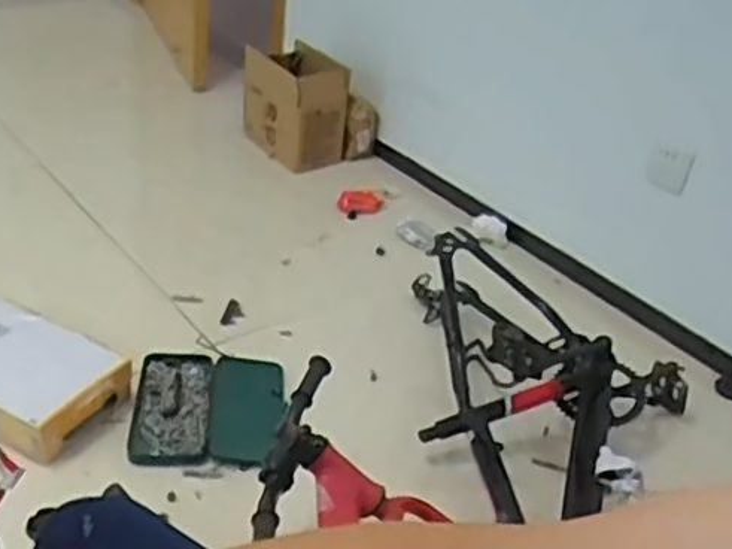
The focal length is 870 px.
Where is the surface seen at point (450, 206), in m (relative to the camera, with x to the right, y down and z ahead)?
(0.201, -0.160, 2.067)

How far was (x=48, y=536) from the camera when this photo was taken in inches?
26.81

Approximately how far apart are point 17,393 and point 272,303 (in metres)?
0.539

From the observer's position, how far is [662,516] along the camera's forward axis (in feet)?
0.963

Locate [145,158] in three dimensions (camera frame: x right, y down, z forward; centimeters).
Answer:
(-55.5, -29.1, 219.5)

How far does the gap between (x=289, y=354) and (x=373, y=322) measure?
0.248 m

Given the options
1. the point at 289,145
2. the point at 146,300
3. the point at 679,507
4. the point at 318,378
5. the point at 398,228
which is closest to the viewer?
the point at 679,507

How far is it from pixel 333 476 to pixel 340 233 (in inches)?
36.35

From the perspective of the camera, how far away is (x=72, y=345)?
1439mm

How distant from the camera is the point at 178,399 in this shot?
1458 millimetres

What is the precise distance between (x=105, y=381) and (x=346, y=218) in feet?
2.544

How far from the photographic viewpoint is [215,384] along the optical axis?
1496mm

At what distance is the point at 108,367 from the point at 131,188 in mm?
722

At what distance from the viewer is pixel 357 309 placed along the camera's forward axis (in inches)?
69.55

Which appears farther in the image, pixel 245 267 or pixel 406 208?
pixel 406 208

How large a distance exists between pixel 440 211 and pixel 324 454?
3.368ft

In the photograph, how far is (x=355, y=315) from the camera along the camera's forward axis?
1756mm

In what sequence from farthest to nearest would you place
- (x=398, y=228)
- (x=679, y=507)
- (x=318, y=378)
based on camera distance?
(x=398, y=228) → (x=318, y=378) → (x=679, y=507)

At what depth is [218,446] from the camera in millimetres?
1401

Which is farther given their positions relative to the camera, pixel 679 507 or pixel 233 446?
pixel 233 446

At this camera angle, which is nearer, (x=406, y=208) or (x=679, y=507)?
(x=679, y=507)

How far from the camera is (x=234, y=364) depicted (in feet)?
5.021

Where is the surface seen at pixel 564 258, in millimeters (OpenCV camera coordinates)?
(434, -34, 1916)
